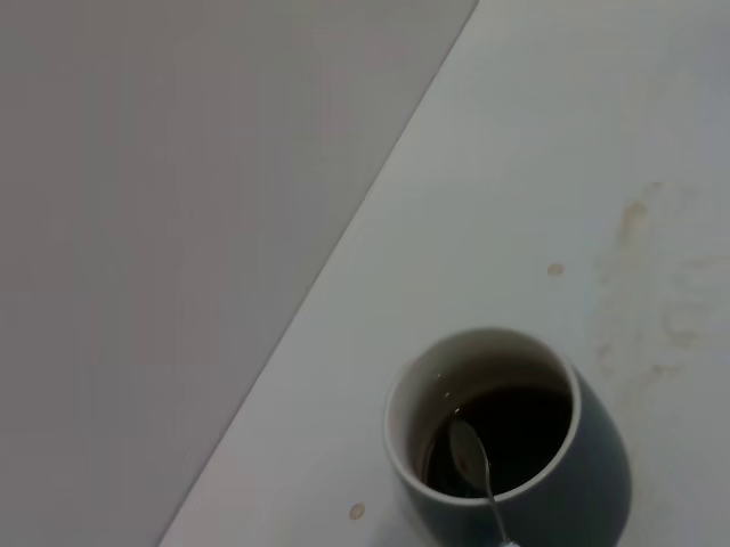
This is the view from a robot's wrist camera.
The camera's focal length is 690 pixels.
What's the distance to the point at x=574, y=190 from the camera position? Give it in metres. Reply in plain English. Answer: Around 0.444 metres.
What's the distance to the point at x=678, y=176 from the camera position? Give it in metres. Reply in plain English. Answer: Around 0.415 metres.
What's the distance to the point at x=343, y=474 from the camera position? Give it in metres. Reply in plain English. Answer: Around 0.391 metres.
What's the distance to the point at x=57, y=27 from the camera position? Give it in metres. Reply in plain English. Answer: Around 0.323 metres.
What's the distance to the point at x=298, y=381 from the camera position? Give it in metres. Reply in plain English. Answer: Around 0.449 metres.
What's the distance to the point at x=144, y=458 from the camera position? Give it in metres. Reply in plain English. Answer: Around 0.396 metres.
Distance of the point at x=298, y=381 relative to the point at x=339, y=160? Give it in metres. Reply in plain English. Answer: Just about 0.167 metres.
Straight-line distance, the point at x=343, y=474 to the point at x=144, y=458? Give it in metres. Reply in plain English. Answer: My estimate is 0.113 metres.
